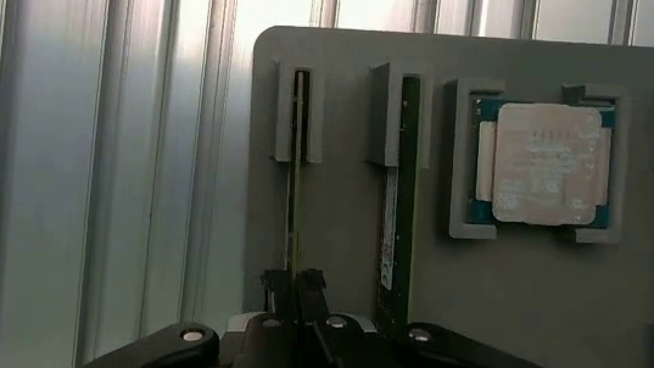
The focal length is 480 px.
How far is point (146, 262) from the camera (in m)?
0.187
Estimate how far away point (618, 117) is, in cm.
17.4
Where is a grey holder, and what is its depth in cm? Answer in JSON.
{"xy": [341, 208], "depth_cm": 18.2}
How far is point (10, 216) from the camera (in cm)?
18.6
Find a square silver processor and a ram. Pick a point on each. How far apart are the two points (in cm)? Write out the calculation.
Square silver processor: at (542, 163), depth ≈ 17.0 cm
Ram: at (298, 195), depth ≈ 17.4 cm
Offset across the image ≈ 8.8 cm
Depth offset = 17.4 - 17.0 = 0.4 cm
Total distance = sqrt(offset across the image^2 + depth offset^2) = sqrt(8.8^2 + 0.4^2) = 8.8 cm
